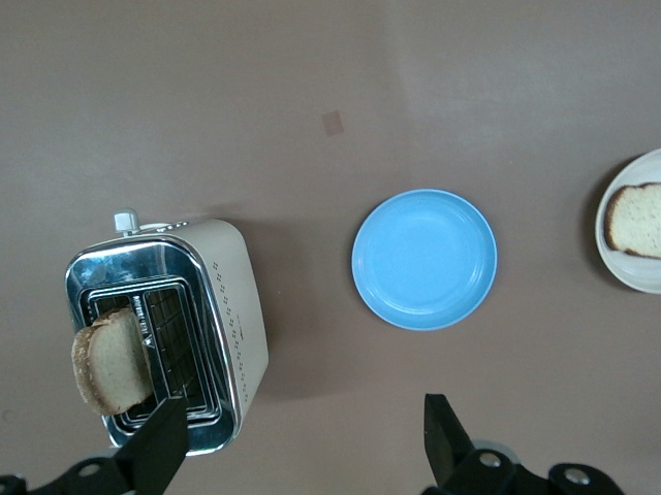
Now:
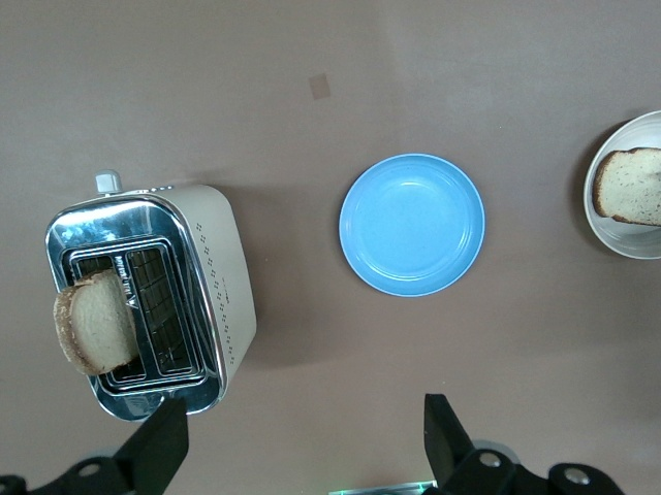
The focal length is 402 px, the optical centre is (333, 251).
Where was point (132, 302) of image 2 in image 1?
[148, 341]
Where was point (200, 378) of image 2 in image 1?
[215, 417]
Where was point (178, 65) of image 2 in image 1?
[194, 103]
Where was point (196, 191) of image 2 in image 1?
[212, 227]
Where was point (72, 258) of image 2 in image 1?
[91, 297]
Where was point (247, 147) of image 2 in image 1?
[261, 182]
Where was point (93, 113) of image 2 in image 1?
[111, 150]
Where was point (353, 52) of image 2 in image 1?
[366, 90]
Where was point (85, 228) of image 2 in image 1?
[104, 268]
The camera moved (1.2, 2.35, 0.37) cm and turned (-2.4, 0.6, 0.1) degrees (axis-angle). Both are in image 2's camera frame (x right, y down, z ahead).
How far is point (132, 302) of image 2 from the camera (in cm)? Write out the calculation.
In image 1: (148, 341)
Lens distortion: small
Corrected for the turn = (148, 341) rotated by (2.4, -0.6, -0.1) degrees = (145, 324)
Parallax in y = 324 - 302 = 22 px
Pixels from centre = 324 - 251 = 73 px
Depth = (focal length * move down - pixels from centre * move ahead) / parallax = (402 * 2.35 - 73 * 0.37) / 22 = (944.7 - 27.01) / 22 = 917.69 / 22 = 41.7 cm
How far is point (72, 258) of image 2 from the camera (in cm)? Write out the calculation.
In image 1: (91, 297)
Lens distortion: small
Corrected for the turn = (91, 297) rotated by (2.4, -0.6, -0.1) degrees = (86, 281)
Parallax in y = 281 - 258 = 23 px
Pixels from centre = 281 - 251 = 30 px
Depth = (focal length * move down - pixels from centre * move ahead) / parallax = (402 * 2.35 - 30 * 0.37) / 23 = (944.7 - 11.1) / 23 = 933.6 / 23 = 40.6 cm
